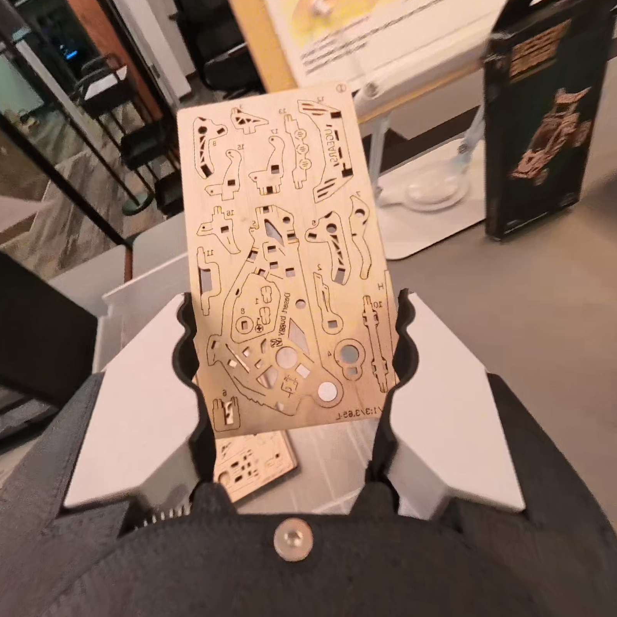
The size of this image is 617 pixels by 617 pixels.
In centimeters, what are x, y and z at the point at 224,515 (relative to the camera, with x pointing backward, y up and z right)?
(-5.0, -3.5, -1.5)

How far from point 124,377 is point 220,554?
5.6 centimetres

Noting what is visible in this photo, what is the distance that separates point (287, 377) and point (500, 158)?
0.31 meters

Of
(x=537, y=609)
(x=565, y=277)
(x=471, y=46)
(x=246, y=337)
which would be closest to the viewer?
(x=537, y=609)

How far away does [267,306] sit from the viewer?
0.14m

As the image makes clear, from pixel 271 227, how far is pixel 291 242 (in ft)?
0.04

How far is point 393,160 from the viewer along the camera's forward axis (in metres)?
0.52

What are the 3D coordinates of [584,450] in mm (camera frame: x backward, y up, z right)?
(-237, -106, 204)

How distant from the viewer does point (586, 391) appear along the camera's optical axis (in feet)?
0.85

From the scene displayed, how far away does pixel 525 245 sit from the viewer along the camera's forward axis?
1.174ft

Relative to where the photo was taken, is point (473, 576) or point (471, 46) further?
point (471, 46)

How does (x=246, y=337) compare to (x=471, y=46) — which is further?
(x=471, y=46)

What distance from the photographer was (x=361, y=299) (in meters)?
0.14

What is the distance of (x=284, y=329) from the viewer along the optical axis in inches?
5.30

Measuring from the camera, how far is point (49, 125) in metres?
4.13

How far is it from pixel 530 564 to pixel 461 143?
1.667 feet

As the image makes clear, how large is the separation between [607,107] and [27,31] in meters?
2.41

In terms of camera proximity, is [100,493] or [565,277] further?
[565,277]

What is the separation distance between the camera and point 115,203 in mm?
2412

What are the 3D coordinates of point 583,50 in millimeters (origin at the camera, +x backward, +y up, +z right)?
(-277, 210, 222)

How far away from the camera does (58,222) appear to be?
251.3cm

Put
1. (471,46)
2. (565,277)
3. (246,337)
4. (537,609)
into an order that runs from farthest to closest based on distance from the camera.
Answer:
(565,277) > (471,46) > (246,337) > (537,609)

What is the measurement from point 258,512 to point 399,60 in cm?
42.7
